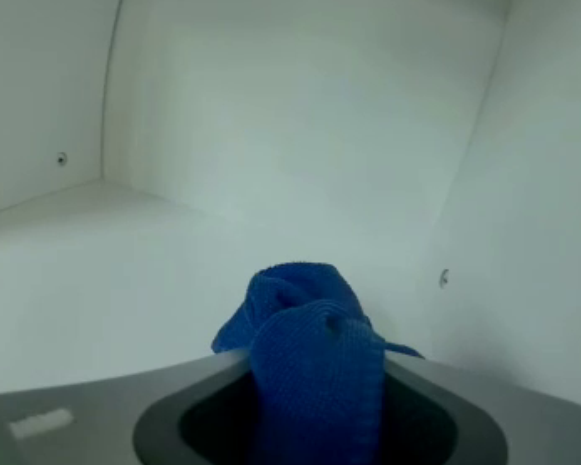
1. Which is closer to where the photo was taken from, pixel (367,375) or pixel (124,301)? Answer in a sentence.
Of pixel (367,375) and pixel (124,301), nearest the camera position is pixel (367,375).
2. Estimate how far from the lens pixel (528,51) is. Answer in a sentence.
From where the picture was taken, pixel (528,51) is about 10 centimeters away.
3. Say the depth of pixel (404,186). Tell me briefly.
The distance between the lens and pixel (404,186) is 20 centimeters.
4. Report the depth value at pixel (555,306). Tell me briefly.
The camera depth at pixel (555,306) is 7 centimeters.
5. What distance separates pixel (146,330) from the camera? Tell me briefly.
By my estimate, pixel (146,330) is 13 centimeters from the camera.
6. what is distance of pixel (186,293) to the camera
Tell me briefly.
Measured from the camera, pixel (186,293) is 17 centimeters away.
